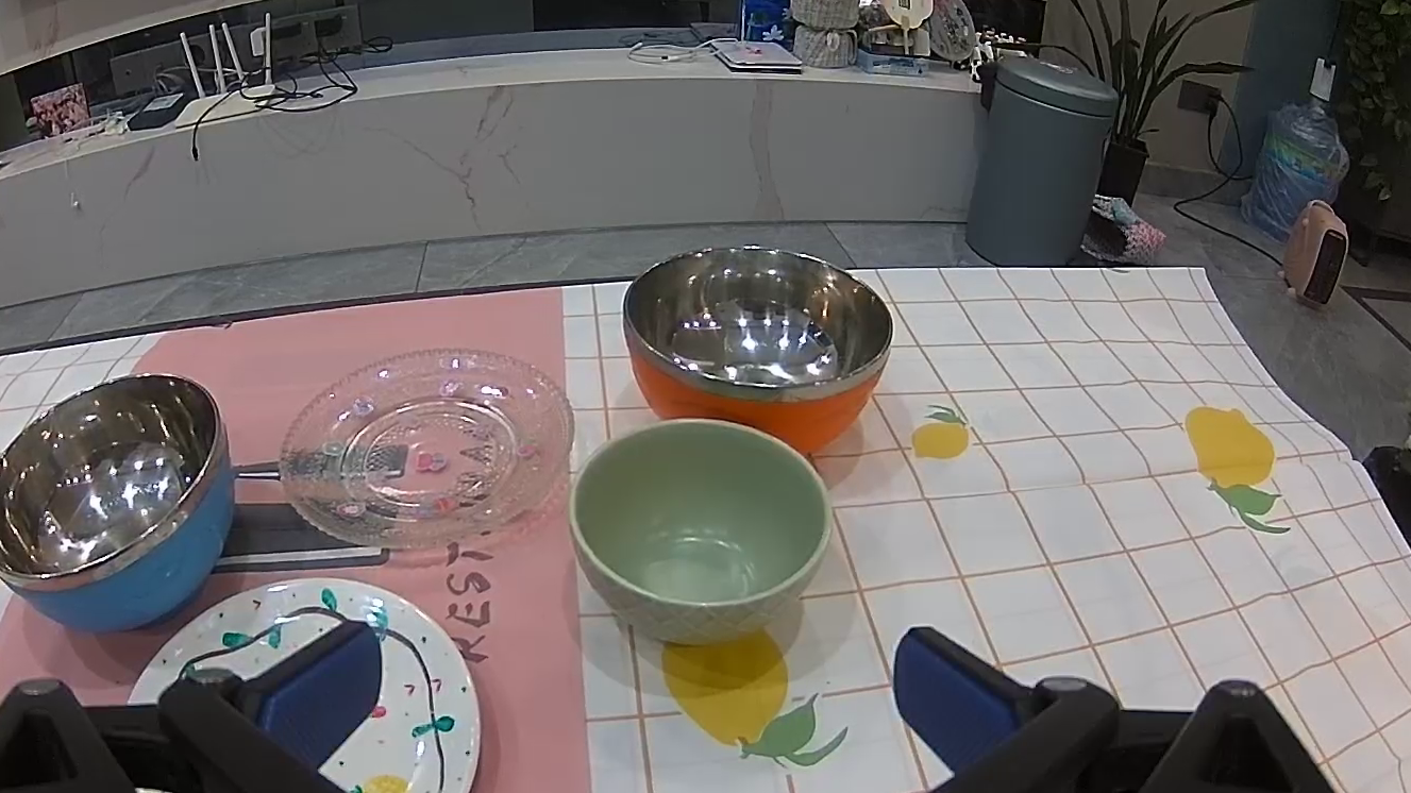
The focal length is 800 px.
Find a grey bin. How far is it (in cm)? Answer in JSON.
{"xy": [1052, 116], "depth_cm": 122.9}
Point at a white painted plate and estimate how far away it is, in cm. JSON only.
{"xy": [407, 759], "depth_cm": 26.2}
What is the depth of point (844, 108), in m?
1.418
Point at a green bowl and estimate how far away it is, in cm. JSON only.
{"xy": [696, 524], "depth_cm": 34.0}
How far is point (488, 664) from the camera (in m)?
0.304
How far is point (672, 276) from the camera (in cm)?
40.5
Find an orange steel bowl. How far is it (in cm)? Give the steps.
Location: (773, 342)
Edges: (624, 308), (881, 373)
Apparent span = sqrt((881 - 624)^2 + (373 - 308)^2) = 265 px
True span: about 12.5 cm
Distance from the camera = focal length * true span / apparent span = 800 * 12.5 / 265 = 37.7 cm
